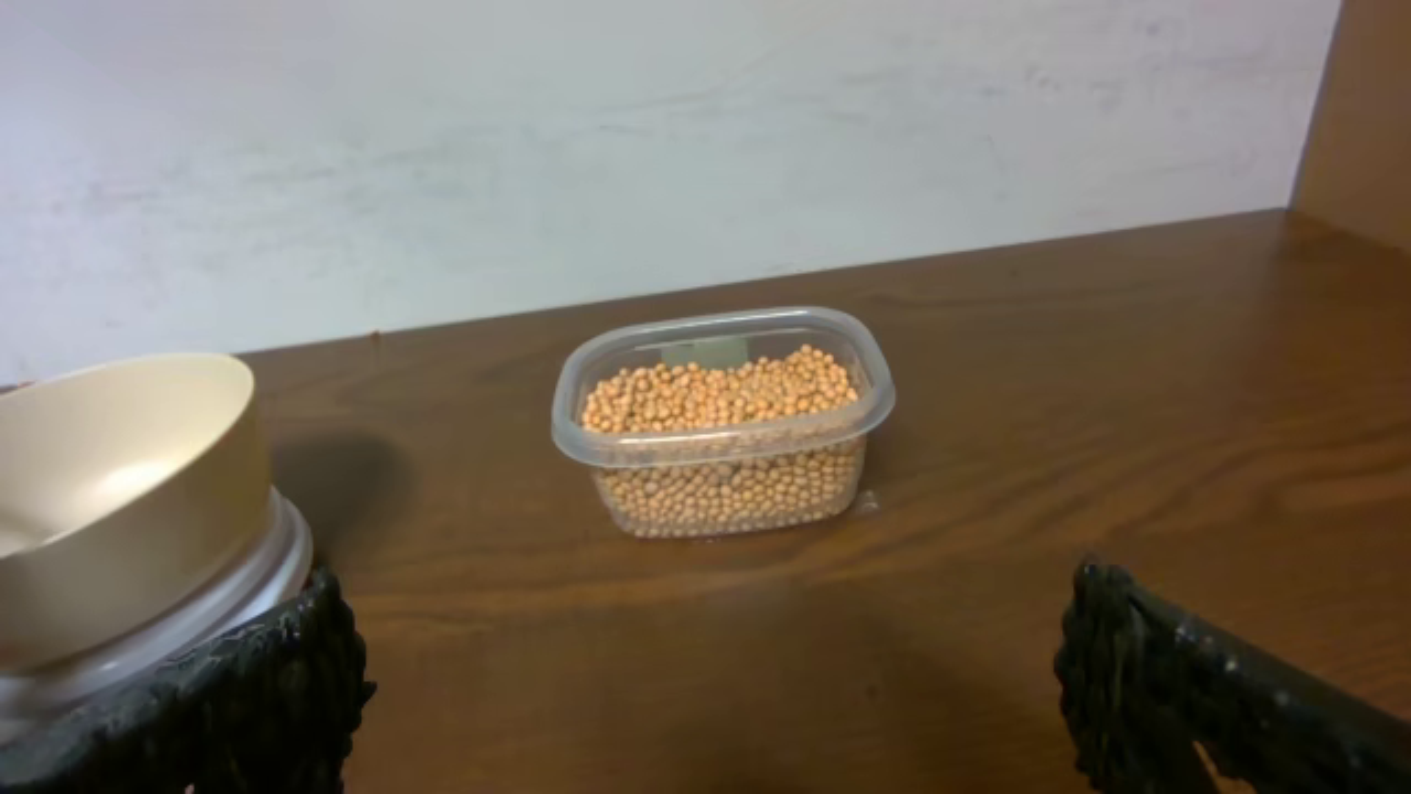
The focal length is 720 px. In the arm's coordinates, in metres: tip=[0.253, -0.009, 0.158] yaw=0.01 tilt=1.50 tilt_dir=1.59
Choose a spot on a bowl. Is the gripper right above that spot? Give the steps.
Bowl: pixel (135, 455)
Going straight down, the gripper lands: below the image
Error right in the image ≈ -0.316 m
Error up in the image ≈ 0.242 m
Image right, in the arm's axes = (cos(yaw), sin(yaw)) = (cos(0.01), sin(0.01)) = (1.000, 0.010)
Image up, in the arm's axes = (-sin(yaw), cos(yaw)) = (-0.010, 1.000)
Move = error right × image right + error up × image up = -0.316 × (1.000, 0.010) + 0.242 × (-0.010, 1.000) = (-0.318, 0.239) m
New position = tip + move = (0.253, -0.009) + (-0.318, 0.239) = (-0.065, 0.230) m
Length of the move = √((-0.318)² + 0.239²) = 0.398 m
Lined up (within 0.02 m)? 0.398 ≥ 0.02, so no
